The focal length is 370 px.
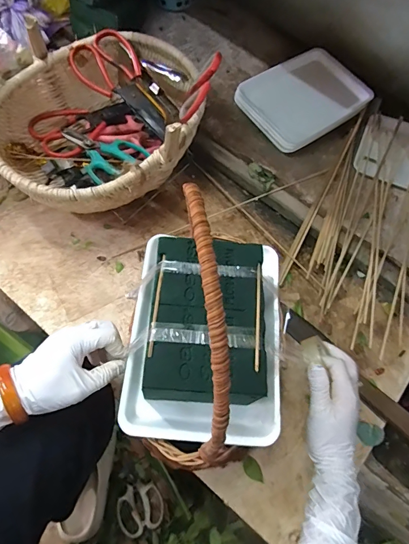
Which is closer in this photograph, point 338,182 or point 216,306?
point 216,306

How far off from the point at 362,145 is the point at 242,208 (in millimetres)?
269

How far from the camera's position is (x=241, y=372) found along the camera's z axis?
1.076 ft

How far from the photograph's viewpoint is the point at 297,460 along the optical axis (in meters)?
0.501

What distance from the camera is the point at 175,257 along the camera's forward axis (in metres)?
0.368

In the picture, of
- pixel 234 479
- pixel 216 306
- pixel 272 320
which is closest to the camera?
pixel 216 306

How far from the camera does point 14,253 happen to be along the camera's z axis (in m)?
0.591

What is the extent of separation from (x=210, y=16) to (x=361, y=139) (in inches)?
18.53

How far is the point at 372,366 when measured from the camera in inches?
22.13

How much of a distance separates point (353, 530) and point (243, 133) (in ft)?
2.092

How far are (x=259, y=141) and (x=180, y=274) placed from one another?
453 millimetres

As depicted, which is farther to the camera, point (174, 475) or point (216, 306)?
point (174, 475)

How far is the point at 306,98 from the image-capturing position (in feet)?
2.323

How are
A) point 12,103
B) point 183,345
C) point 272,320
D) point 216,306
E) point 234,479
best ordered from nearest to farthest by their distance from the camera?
point 216,306
point 183,345
point 272,320
point 234,479
point 12,103

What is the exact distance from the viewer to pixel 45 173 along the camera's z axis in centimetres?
61.5

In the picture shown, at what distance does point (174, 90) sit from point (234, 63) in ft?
0.646

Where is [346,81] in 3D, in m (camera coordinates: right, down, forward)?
(0.288, -0.385, 0.744)

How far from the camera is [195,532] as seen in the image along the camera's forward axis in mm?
727

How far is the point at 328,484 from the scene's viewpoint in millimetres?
383

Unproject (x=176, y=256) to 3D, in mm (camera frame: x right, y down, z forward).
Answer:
(-28, -16, 368)

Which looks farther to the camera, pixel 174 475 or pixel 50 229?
pixel 174 475

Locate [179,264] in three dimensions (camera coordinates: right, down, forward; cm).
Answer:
(-2.4, -0.8, 36.6)

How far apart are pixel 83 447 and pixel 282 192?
507 millimetres
